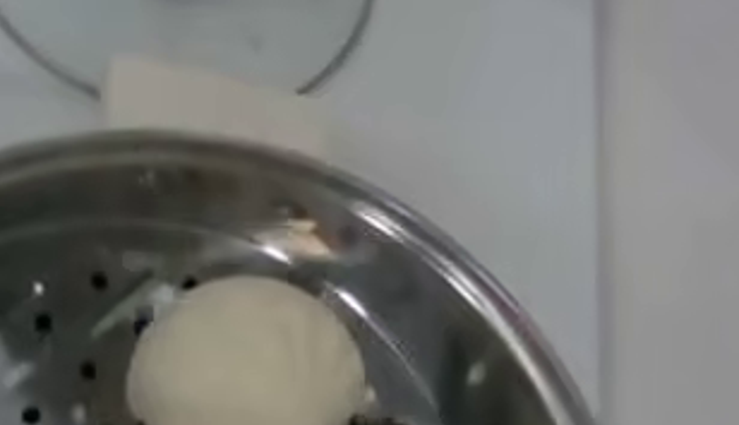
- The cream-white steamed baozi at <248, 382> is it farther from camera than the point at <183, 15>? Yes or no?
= no
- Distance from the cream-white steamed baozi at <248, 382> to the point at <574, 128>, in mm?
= 449
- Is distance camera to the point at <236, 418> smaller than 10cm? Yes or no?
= no
